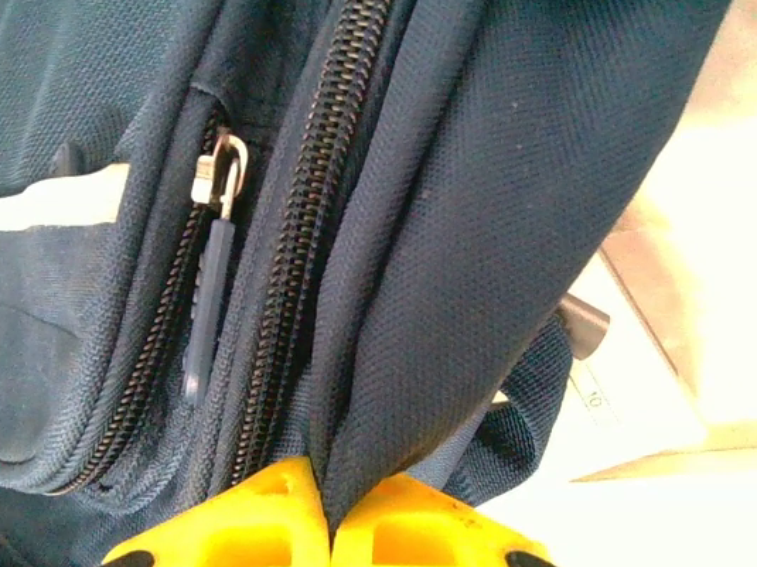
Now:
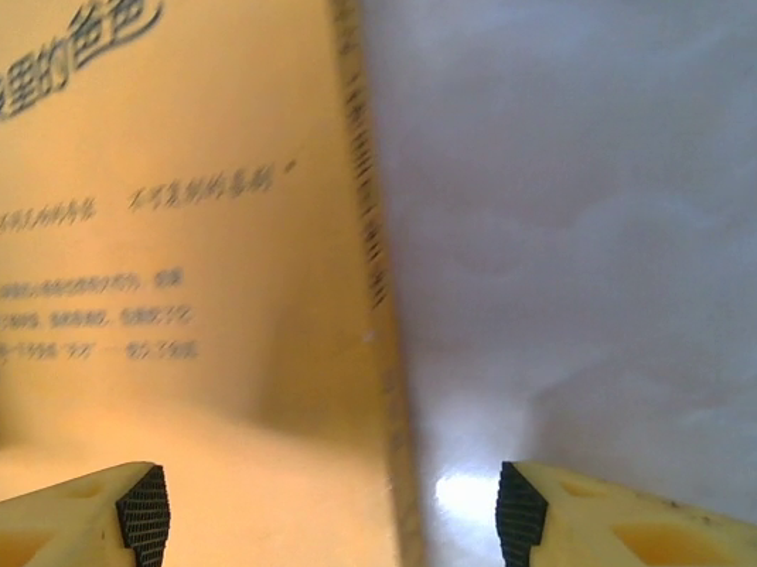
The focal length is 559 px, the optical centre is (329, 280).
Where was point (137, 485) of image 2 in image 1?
on the gripper
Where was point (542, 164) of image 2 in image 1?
out of view
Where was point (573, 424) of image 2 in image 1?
out of view
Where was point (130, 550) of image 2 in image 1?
on the gripper
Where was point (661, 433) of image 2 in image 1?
out of view
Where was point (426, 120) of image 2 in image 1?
out of view
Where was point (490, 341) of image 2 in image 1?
out of view
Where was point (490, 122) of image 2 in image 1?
out of view
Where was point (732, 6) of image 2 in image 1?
out of view
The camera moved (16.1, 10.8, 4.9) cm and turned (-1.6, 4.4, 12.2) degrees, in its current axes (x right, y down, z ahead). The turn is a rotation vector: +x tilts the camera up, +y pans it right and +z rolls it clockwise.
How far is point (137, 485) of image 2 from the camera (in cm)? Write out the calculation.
In image 1: it moves with the camera, so can't triangulate
Depth ≈ 8.2 cm
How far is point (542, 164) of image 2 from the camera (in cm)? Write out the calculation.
In image 1: out of view, so can't triangulate
Depth ≈ 9.0 cm
